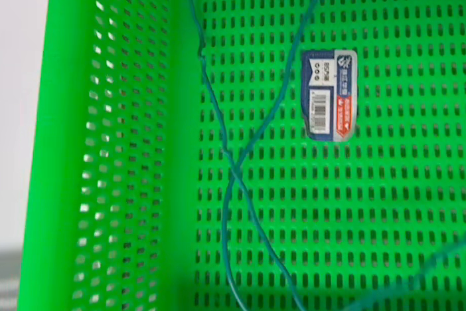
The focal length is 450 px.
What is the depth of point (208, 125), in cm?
28.9
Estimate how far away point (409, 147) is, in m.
0.270
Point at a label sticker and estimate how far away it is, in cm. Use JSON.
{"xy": [328, 68], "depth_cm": 28.4}
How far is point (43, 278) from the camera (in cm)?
18.8
